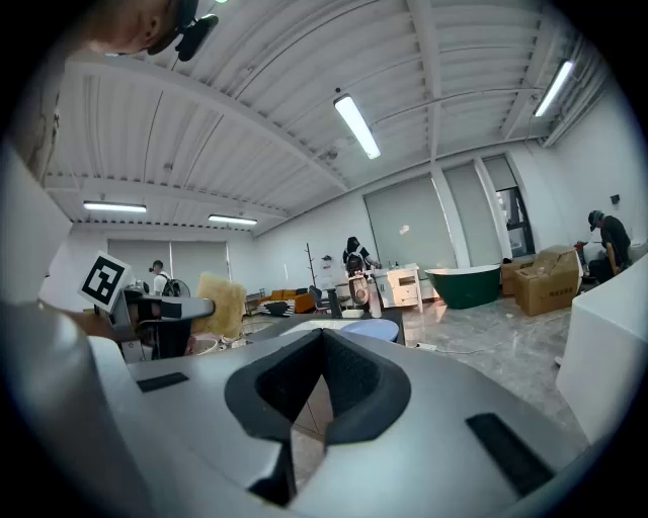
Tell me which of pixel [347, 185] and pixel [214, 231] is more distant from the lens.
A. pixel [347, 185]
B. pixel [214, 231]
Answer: B
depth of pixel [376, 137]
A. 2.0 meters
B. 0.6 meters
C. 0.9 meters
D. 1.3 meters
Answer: A
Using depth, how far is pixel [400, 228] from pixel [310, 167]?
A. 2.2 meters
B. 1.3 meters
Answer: A
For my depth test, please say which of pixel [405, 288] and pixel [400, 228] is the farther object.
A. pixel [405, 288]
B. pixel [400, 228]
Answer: B
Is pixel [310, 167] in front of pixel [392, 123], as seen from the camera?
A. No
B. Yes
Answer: A
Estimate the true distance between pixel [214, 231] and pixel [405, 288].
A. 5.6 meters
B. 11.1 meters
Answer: A
